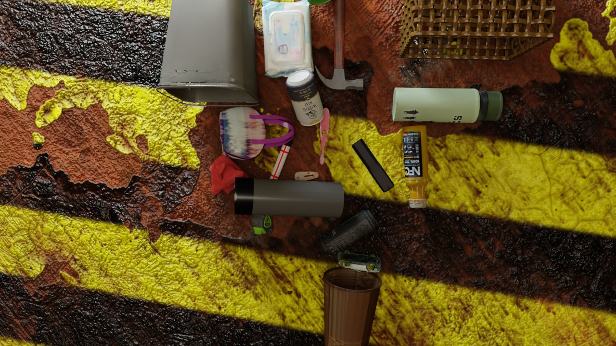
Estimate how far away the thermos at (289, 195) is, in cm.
99.4
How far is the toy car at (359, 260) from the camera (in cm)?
104.0
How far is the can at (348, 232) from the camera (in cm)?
103.3
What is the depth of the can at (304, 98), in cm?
99.6
